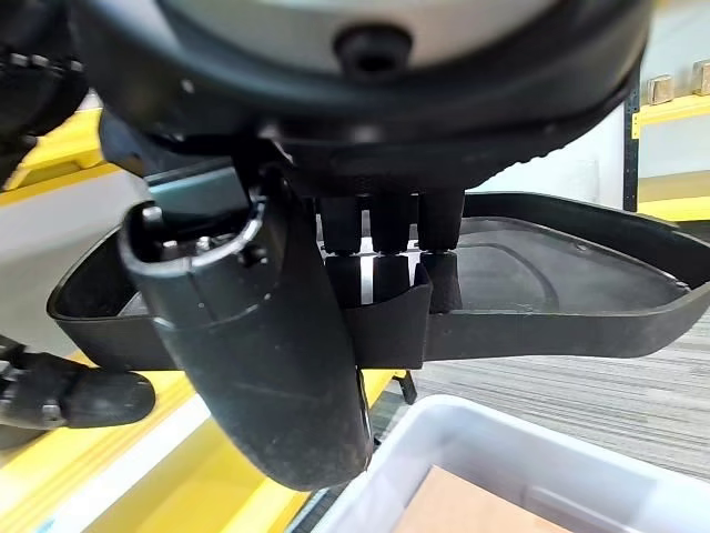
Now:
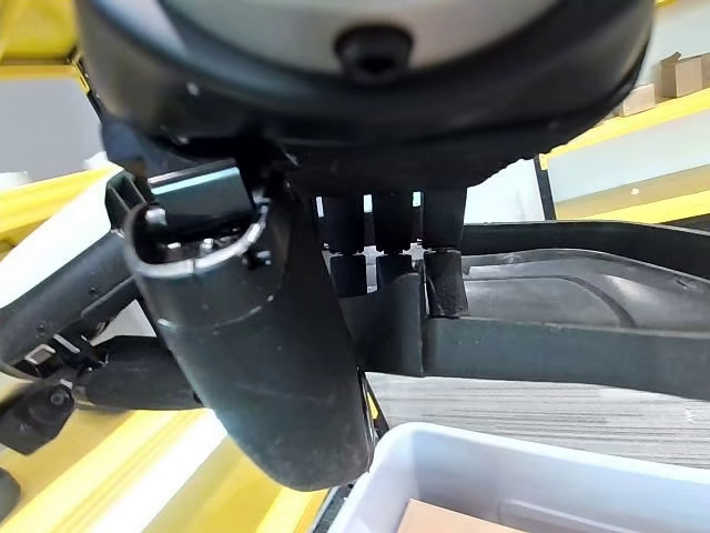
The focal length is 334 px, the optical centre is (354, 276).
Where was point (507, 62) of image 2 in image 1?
on the gripper
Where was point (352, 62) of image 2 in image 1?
on the gripper
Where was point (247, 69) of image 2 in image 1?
on the gripper
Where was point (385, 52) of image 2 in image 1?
on the gripper
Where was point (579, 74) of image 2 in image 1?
on the gripper
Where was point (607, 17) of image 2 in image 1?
on the gripper
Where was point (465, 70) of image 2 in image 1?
on the gripper
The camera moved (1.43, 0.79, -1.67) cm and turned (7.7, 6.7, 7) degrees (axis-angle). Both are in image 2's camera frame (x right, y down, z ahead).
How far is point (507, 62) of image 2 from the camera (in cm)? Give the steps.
Same point in image 1: it moves with the camera, so can't triangulate
Depth by eye ≈ 4.4 cm
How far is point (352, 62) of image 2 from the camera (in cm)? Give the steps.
Same point in image 1: it moves with the camera, so can't triangulate
Depth by eye ≈ 4.5 cm
